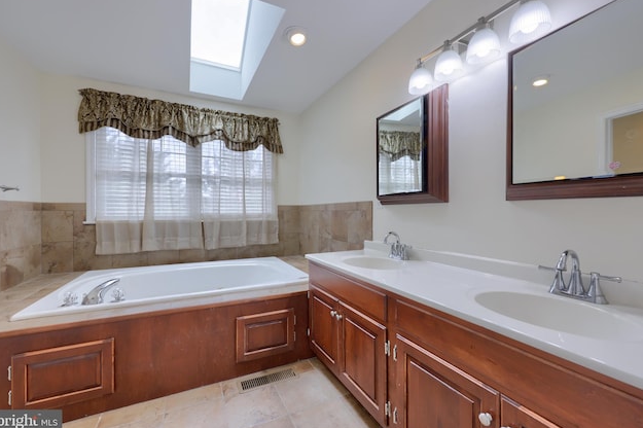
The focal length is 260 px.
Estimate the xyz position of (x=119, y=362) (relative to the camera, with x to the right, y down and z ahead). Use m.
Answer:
(-1.23, 0.90, 1.58)

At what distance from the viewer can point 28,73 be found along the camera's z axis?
7.22 feet

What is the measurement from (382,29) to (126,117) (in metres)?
2.49

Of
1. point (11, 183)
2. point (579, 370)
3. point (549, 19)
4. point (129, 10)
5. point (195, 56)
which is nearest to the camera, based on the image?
point (579, 370)

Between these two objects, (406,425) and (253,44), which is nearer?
(406,425)

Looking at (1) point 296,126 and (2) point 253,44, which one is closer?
(2) point 253,44

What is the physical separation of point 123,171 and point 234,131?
1.18m

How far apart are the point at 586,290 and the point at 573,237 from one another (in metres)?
0.21

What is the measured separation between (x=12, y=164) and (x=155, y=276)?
136cm

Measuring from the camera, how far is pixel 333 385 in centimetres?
178

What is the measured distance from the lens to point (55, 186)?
2.42m

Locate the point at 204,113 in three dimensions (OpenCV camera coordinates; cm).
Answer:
(-131, -112, 290)

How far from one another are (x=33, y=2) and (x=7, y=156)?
111cm

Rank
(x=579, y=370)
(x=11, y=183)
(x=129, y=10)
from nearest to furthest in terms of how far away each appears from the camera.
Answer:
(x=579, y=370) → (x=129, y=10) → (x=11, y=183)

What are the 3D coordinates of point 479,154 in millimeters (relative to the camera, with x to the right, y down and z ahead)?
(827, -310, 1365)

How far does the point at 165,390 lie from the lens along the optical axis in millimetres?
1679

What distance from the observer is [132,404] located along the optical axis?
160cm

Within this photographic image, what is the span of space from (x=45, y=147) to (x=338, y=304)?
2.99m

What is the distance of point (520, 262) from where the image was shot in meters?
1.20

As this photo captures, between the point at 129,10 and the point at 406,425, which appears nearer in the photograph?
the point at 406,425

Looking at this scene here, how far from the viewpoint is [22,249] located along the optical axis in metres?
2.09

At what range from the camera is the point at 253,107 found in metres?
3.17

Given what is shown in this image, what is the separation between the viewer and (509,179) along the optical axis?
1219 millimetres
